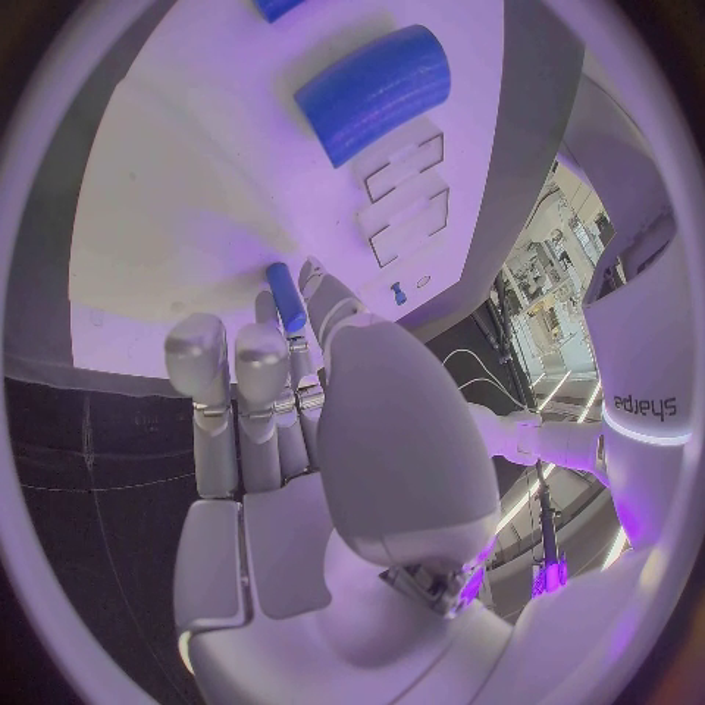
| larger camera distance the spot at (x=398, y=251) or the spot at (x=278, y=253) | spot at (x=398, y=251) |
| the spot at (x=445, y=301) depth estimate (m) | 0.402 |
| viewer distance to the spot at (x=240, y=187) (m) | 0.081 |
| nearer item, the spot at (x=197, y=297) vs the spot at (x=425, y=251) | spot at (x=197, y=297) |
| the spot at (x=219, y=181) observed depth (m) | 0.073 |
